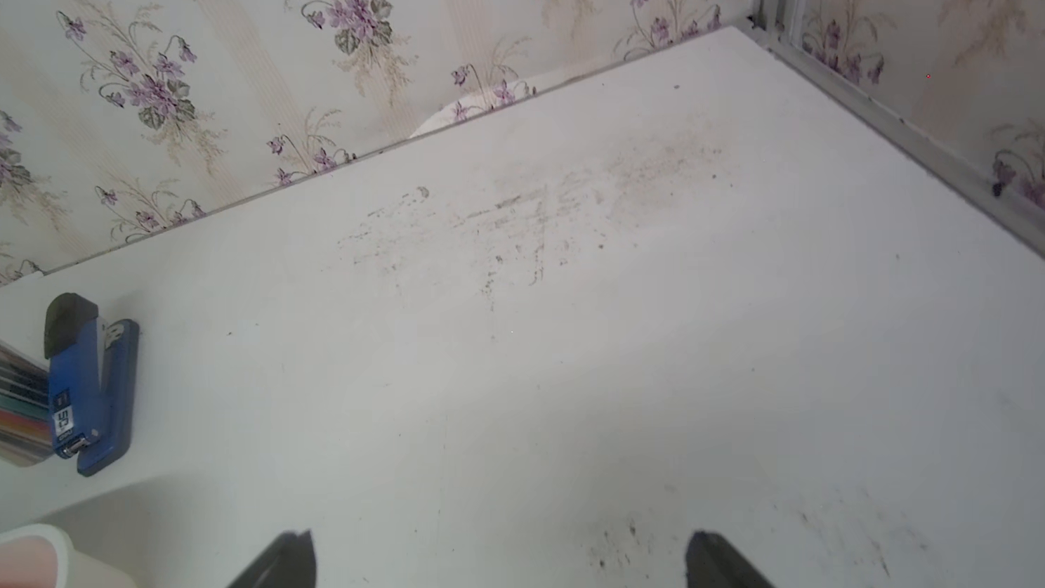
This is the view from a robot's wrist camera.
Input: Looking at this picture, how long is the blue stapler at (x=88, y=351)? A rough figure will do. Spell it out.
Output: fourteen centimetres
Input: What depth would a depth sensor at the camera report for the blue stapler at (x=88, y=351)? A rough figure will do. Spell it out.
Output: thirty-nine centimetres
